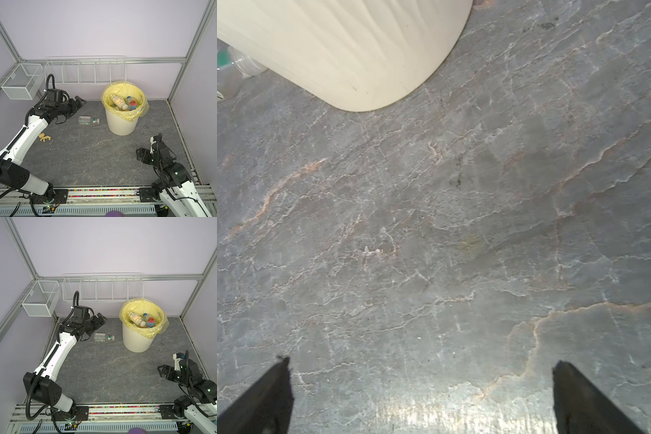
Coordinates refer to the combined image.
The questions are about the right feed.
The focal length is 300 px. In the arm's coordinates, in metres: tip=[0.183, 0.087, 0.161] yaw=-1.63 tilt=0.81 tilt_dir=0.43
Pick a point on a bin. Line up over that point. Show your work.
Bin: pixel (311, 7)
Where the gripper would land: (508, 321)
Gap right in the picture ≈ -0.084 m
Gap up in the picture ≈ 0.184 m
Picture right, in the arm's axes = (cos(yaw), sin(yaw)) = (cos(-1.63), sin(-1.63)) = (-0.059, -0.998)
Picture up, in the arm's axes = (-sin(yaw), cos(yaw)) = (0.998, -0.059)
Move = gap right * picture right + gap up * picture up = -0.084 * (-0.059, -0.998) + 0.184 * (0.998, -0.059) = (0.189, 0.073) m
Goal = tip + move = (0.183, 0.087) + (0.189, 0.073) = (0.372, 0.160) m
Distance to move = sqrt(0.189^2 + 0.073^2) = 0.203 m
Lined up before moving (within 0.02 m)? 0.203 >= 0.02, so no
